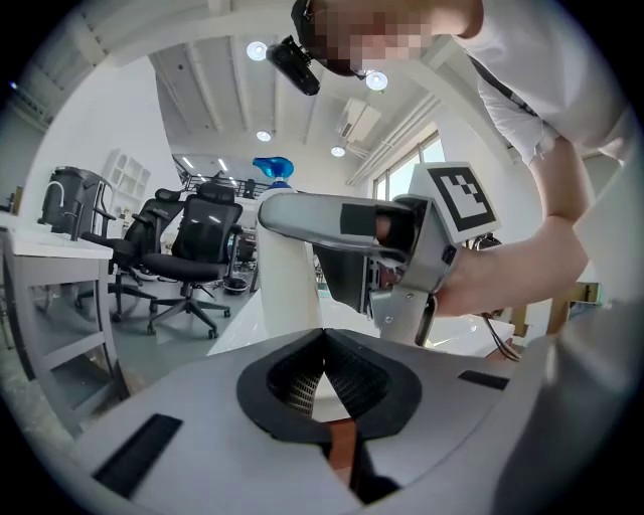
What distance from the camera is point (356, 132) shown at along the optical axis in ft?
14.754

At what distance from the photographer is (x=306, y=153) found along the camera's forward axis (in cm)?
619.8

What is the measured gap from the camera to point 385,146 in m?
4.467

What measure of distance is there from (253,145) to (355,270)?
25.791 ft

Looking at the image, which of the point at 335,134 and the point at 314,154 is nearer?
the point at 335,134

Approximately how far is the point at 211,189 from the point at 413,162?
5.574 meters

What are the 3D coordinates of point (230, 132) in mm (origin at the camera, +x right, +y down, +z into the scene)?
(-4016, -5534, 4954)

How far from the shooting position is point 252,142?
5.387 metres

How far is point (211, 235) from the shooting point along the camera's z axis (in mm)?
1149

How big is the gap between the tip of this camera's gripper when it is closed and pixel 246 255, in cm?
551.8

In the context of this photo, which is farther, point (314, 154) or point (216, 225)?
point (314, 154)

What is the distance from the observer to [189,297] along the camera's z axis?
0.889 meters

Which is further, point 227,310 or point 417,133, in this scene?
point 417,133

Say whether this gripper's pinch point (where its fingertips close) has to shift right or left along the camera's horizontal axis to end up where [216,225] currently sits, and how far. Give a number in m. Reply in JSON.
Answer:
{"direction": "left", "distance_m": 0.940}

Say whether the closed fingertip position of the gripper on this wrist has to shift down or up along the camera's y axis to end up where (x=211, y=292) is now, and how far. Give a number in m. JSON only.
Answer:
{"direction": "down", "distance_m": 0.424}

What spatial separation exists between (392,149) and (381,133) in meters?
0.921

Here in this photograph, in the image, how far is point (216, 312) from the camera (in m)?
1.233

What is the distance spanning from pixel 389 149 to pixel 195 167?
8454mm

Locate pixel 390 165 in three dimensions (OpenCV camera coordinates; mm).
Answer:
(2698, -3638, 5153)

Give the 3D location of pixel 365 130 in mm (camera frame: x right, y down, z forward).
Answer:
(1539, -4524, 4348)

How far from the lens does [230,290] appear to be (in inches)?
74.26

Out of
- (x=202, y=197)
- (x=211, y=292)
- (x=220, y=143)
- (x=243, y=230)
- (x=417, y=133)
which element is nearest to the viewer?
(x=243, y=230)

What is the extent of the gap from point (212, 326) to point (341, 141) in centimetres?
745.2

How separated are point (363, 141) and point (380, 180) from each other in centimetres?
180.6

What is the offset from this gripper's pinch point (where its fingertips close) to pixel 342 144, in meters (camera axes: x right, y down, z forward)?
(0.866, -4.940, 5.517)

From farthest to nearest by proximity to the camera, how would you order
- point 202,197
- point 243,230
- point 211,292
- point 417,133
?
point 417,133 > point 211,292 > point 202,197 > point 243,230

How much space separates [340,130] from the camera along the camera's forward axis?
4.577 metres
